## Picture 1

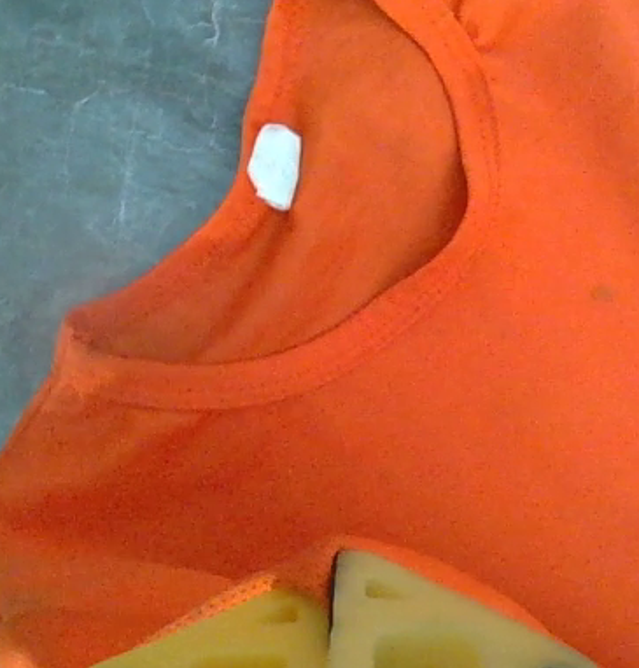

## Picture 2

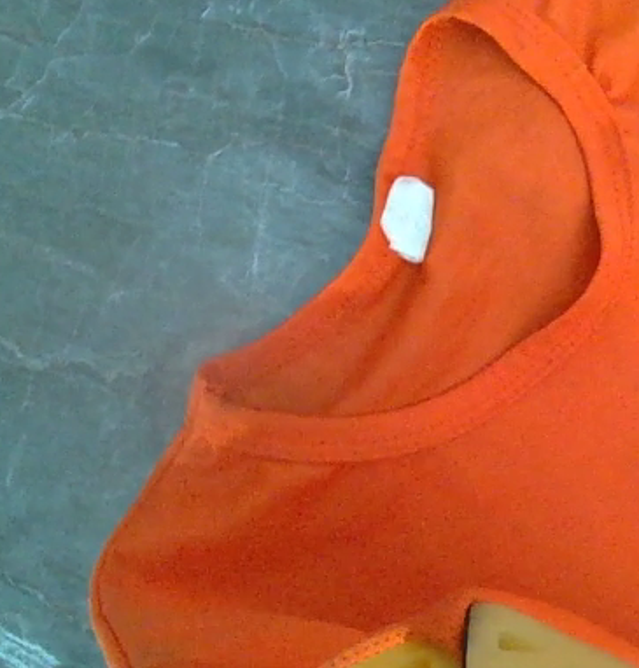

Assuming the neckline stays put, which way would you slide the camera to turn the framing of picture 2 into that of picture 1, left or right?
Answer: right
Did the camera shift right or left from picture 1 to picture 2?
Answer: left
